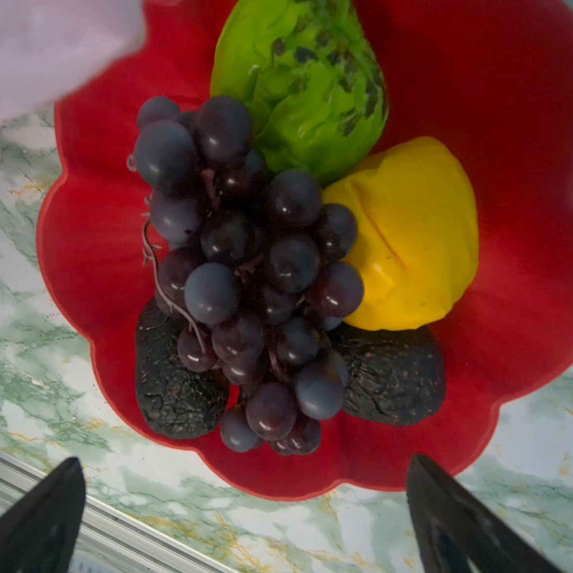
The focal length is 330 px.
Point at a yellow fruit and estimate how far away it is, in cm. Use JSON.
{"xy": [405, 193], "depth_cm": 11.6}
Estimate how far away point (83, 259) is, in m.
0.187
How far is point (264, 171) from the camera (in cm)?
11.0
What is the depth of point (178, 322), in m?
0.174
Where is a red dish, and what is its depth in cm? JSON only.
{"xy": [490, 68], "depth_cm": 12.0}
